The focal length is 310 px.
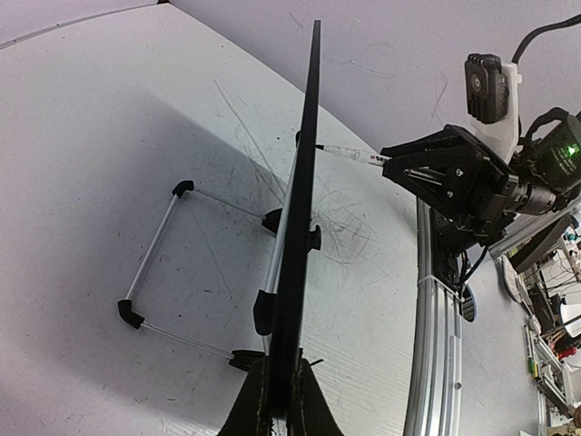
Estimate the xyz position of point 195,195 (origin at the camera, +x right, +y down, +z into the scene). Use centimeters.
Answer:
(-9.2, -1.7, 31.7)

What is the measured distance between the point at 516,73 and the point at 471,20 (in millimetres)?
403

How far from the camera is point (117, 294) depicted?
0.22 meters

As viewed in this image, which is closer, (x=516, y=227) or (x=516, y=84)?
(x=516, y=84)

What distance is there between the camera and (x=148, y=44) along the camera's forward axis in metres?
0.42

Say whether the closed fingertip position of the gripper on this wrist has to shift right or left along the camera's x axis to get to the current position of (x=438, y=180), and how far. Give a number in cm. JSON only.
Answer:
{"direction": "right", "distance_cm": 13.5}

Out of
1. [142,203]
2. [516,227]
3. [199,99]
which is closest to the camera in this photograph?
[142,203]

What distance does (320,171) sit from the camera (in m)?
0.47

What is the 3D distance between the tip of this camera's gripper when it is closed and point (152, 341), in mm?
166

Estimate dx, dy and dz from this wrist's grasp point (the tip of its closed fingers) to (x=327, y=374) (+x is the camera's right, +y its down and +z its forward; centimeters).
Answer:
(4.4, 11.1, 18.6)

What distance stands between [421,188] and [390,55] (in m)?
0.43

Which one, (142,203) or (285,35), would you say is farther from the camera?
(285,35)

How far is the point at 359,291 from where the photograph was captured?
0.37 m

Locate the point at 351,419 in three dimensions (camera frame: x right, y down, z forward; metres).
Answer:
(0.070, 0.210, 0.261)

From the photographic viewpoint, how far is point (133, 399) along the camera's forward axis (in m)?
0.18

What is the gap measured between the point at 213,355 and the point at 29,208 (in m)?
0.20

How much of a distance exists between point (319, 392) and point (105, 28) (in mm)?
562

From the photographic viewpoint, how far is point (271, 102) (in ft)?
1.68

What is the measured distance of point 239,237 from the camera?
31.8cm

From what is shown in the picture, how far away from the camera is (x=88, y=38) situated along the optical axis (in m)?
0.36

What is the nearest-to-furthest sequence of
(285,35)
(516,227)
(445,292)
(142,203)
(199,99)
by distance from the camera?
1. (142,203)
2. (199,99)
3. (445,292)
4. (285,35)
5. (516,227)

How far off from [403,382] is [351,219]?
9.44 inches

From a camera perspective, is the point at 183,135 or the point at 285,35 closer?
the point at 183,135

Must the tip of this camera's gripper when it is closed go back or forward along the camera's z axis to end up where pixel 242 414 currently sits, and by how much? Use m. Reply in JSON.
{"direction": "back", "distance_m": 0.031}

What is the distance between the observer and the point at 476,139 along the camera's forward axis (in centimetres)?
23.6

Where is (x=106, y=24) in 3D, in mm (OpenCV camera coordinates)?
(-297, -315, 397)

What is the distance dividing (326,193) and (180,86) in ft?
0.87
